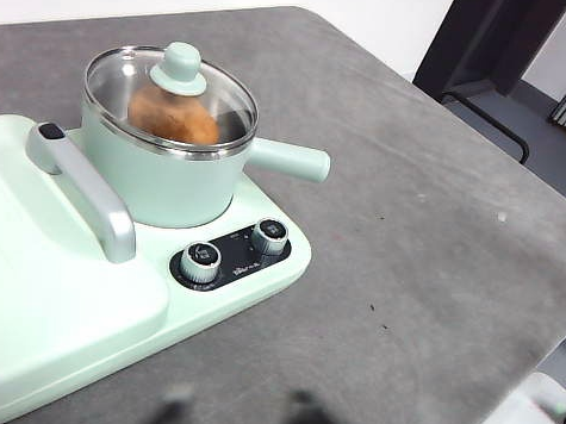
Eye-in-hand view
sensor-to-mint-green small steamer distance: 0.46 m
grip width for the green knob: 0.04 m
